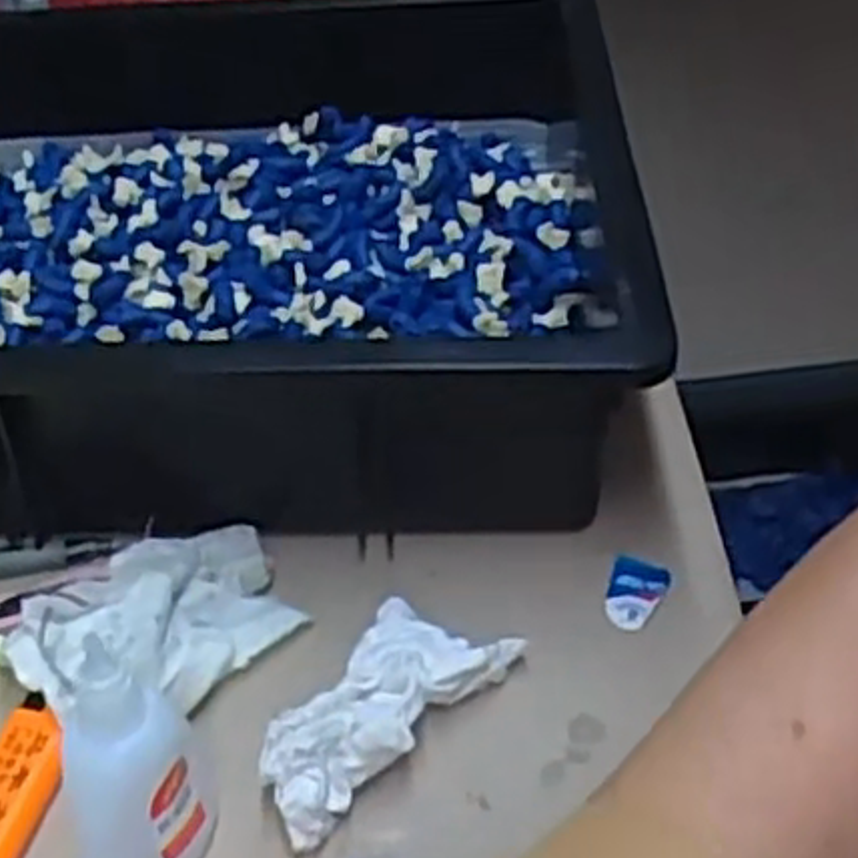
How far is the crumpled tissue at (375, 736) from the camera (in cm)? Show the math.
Opposite edges: (291, 850), (522, 639)
True span ~ 9.8 cm
Span in pixels = sqrt((522 - 291)**2 + (850 - 639)**2) = 313 px
Focal length ~ 1320 px
Distance = focal length * true span / span in pixels = 1320 * 9.8 / 313 = 41.3 cm
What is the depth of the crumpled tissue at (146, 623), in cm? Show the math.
Opposite edges: (19, 683), (266, 557)
True span ~ 9.2 cm
Span in pixels = sqrt((266 - 19)**2 + (683 - 557)**2) = 277 px
Distance = focal length * true span / span in pixels = 1320 * 9.2 / 277 = 43.8 cm
